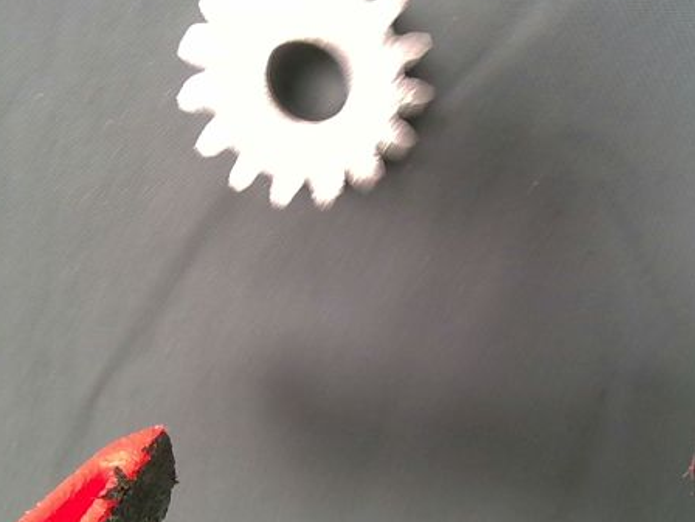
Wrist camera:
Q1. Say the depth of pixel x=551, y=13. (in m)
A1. 0.121 m.

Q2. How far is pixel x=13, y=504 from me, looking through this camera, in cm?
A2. Maybe 15.4 cm.

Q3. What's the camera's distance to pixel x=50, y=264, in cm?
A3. About 13.6 cm.

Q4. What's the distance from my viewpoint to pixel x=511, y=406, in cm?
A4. Maybe 14.7 cm.

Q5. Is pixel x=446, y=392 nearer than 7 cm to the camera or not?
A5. no

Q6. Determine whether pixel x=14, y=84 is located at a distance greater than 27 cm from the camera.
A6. no

